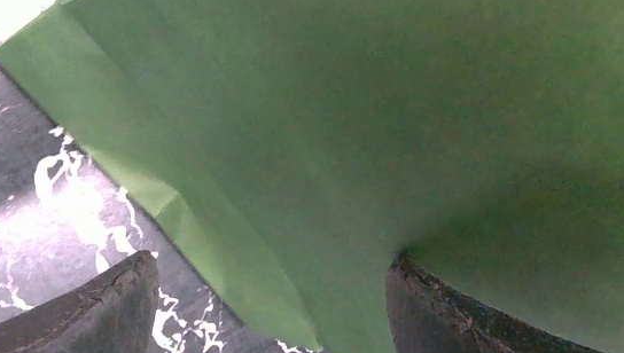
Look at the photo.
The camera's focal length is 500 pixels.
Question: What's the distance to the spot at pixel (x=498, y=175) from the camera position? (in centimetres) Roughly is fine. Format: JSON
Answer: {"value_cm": 11}

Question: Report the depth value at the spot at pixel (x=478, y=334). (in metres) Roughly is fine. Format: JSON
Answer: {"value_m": 0.09}

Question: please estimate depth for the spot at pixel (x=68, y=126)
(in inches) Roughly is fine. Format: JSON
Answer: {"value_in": 8}

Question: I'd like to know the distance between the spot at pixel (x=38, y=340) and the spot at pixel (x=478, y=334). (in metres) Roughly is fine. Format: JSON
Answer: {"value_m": 0.07}

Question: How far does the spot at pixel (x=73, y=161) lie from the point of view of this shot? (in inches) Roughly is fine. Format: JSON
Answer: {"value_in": 9}

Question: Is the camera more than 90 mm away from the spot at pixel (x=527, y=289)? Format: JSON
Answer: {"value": true}

